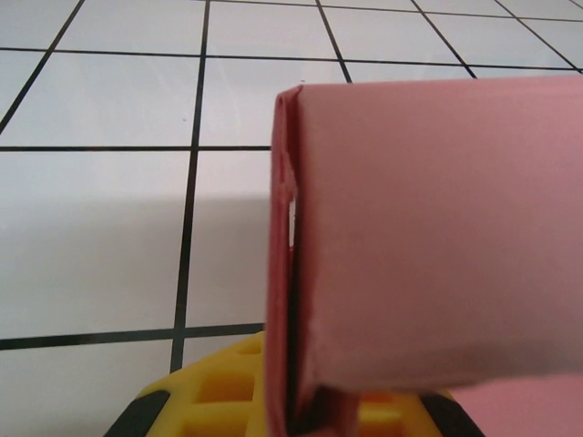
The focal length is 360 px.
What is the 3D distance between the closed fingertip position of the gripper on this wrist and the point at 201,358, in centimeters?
4.4

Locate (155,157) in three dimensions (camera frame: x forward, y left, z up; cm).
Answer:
(18.2, 6.8, 3.2)

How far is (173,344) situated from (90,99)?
160 mm

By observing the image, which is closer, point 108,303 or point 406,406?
point 406,406

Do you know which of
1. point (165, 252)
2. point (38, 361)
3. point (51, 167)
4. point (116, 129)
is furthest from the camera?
point (116, 129)

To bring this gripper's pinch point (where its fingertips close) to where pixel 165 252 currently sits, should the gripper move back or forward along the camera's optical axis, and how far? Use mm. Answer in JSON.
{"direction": "forward", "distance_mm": 54}

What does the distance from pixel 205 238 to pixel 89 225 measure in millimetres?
50

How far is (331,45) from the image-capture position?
0.278m

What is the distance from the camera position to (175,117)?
0.669 feet

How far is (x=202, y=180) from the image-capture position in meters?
0.175

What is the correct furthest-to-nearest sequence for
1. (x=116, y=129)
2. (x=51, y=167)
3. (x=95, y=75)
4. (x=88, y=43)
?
1. (x=88, y=43)
2. (x=95, y=75)
3. (x=116, y=129)
4. (x=51, y=167)

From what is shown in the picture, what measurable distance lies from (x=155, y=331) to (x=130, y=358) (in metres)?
0.011

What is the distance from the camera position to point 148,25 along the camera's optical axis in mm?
273

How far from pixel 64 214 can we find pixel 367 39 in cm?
25.6

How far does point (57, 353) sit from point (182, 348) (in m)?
0.041

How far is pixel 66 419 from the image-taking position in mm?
107

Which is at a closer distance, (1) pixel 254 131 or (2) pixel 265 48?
(1) pixel 254 131

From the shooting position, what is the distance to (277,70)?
0.810 ft

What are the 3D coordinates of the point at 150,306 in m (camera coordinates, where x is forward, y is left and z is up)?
(0.132, 0.051, -0.032)

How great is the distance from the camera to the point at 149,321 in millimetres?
128

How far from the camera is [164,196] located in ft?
0.546

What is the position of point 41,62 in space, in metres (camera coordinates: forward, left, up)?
(0.228, 0.159, 0.101)

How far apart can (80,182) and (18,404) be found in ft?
0.313

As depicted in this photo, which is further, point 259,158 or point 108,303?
point 259,158

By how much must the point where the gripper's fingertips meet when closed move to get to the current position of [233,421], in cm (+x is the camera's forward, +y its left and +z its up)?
(-3.6, 1.0, 0.2)

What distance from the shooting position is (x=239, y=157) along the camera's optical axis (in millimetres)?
188

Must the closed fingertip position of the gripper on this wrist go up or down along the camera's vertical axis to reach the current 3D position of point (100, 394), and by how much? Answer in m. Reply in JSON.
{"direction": "down", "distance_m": 0.021}
